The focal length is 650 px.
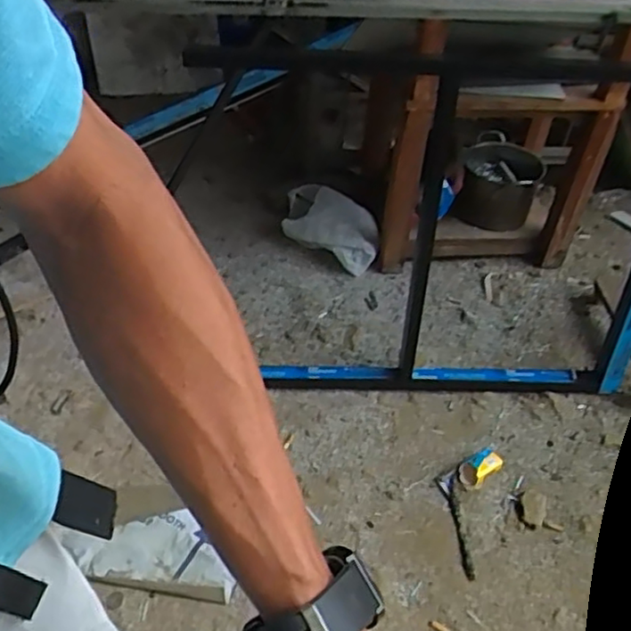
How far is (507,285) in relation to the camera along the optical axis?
1.767 metres

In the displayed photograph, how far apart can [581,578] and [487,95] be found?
1026 mm

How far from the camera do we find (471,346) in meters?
1.609

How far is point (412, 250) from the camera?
5.896 ft

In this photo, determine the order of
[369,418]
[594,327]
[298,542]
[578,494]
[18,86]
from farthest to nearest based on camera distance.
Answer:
[594,327]
[369,418]
[578,494]
[298,542]
[18,86]

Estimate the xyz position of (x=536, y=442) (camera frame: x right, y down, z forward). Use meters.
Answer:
(0.482, 0.276, 1.412)

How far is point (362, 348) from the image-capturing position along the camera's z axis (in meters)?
1.583

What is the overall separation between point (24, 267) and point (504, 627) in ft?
4.812

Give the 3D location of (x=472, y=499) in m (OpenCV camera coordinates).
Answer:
(0.314, 0.368, 1.298)

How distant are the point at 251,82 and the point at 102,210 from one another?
4.714 feet

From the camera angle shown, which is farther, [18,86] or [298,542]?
[298,542]

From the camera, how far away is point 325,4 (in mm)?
1007

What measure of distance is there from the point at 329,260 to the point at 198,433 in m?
1.536

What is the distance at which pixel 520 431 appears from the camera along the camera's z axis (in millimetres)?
1431

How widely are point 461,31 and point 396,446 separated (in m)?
0.820

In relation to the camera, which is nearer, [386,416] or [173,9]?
[173,9]

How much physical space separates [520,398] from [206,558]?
0.779 metres

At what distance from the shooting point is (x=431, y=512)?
1.279 meters

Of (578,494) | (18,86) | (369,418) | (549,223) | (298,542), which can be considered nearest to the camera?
(18,86)

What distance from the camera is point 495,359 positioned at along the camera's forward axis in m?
1.567

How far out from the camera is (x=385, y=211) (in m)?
1.731

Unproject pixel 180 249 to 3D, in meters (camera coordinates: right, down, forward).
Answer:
(-0.055, -0.027, 0.263)

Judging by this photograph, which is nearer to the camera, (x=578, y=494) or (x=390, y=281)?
(x=578, y=494)
